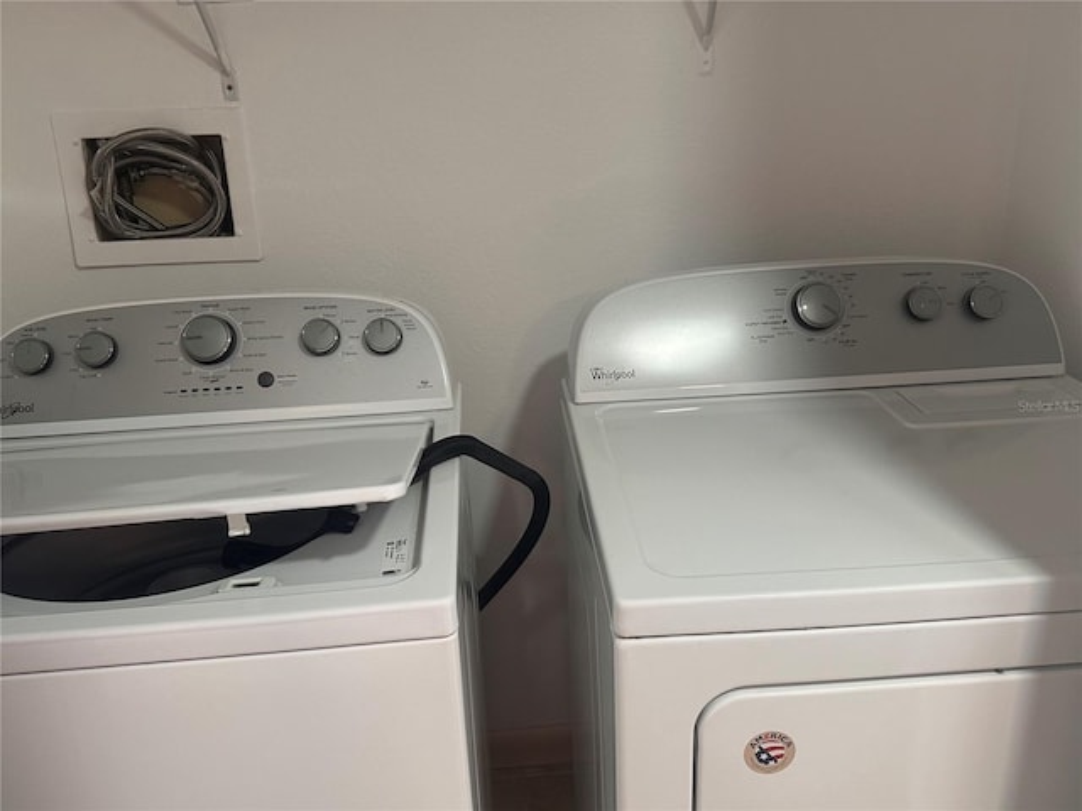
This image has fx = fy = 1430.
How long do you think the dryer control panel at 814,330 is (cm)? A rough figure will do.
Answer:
around 69 cm
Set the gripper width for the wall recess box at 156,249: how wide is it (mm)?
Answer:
around 299 mm
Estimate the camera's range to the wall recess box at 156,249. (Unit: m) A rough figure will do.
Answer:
around 2.17 m
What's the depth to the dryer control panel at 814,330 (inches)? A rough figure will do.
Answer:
around 81 in
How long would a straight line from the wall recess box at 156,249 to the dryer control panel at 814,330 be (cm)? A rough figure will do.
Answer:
around 99 cm
